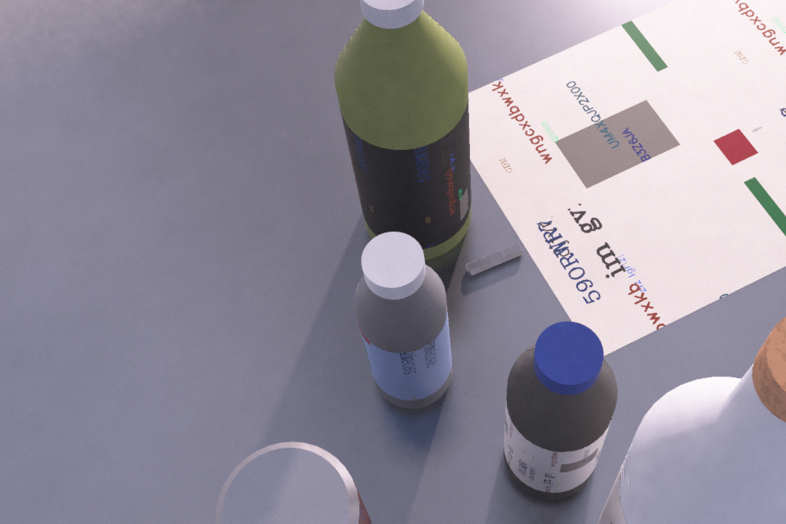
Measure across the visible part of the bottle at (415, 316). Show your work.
Actual size ~ 4.5 cm
Edges: (360, 330), (446, 309)
Size in pixels = sqrt((446 - 360)**2 + (330 - 309)**2) = 89 px
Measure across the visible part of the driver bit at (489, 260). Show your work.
Actual size ~ 3.7 cm
Edges: (467, 270), (521, 248)
Size in pixels = sqrt((521 - 467)**2 + (270 - 248)**2) = 58 px
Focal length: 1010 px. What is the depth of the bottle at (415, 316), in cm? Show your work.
Distance from the camera = focal length * actual size / size in pixels = 1010 * 4.5 / 89 = 51.1 cm
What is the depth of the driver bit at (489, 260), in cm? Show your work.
Distance from the camera = focal length * actual size / size in pixels = 1010 * 3.7 / 58 = 64.4 cm
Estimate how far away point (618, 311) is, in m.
0.617
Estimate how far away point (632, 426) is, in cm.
58.4
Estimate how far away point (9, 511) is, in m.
0.592
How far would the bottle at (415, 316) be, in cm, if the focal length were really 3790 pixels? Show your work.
Distance from the camera = focal length * actual size / size in pixels = 3790 * 4.5 / 89 = 191.6 cm
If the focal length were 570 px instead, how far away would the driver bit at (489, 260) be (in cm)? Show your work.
Distance from the camera = focal length * actual size / size in pixels = 570 * 3.7 / 58 = 36.4 cm
